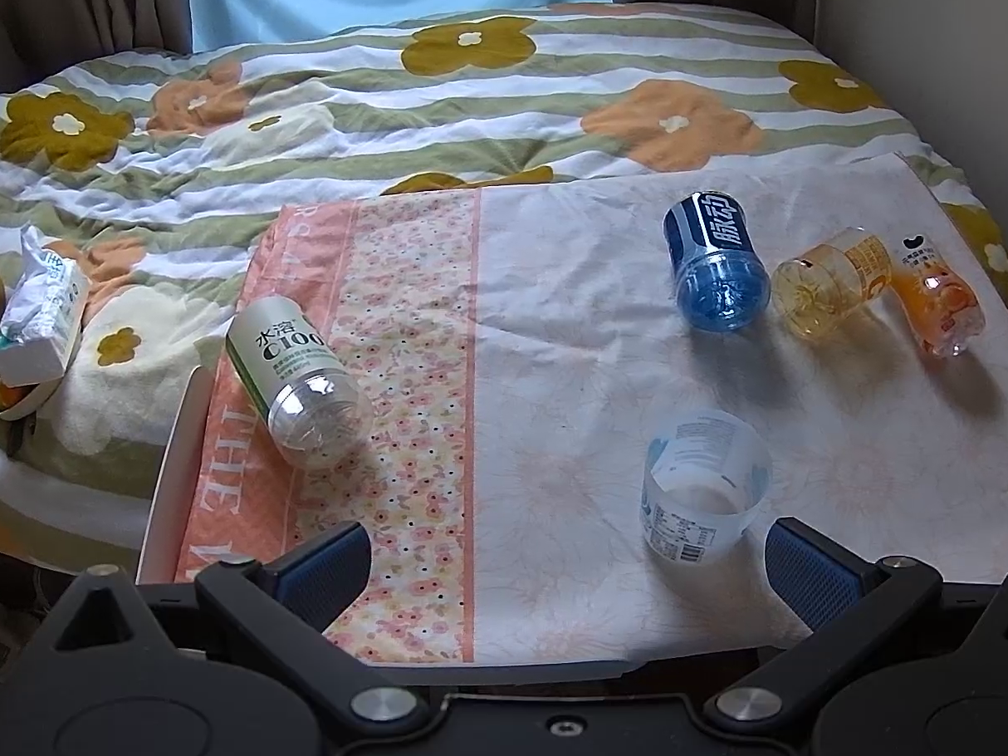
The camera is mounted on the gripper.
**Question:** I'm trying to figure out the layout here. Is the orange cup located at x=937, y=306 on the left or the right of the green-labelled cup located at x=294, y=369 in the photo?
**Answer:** right

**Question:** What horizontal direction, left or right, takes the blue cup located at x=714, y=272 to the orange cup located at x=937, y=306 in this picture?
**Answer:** right

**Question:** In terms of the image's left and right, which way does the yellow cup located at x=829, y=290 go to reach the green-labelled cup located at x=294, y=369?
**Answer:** left

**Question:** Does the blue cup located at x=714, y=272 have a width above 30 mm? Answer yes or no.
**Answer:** yes

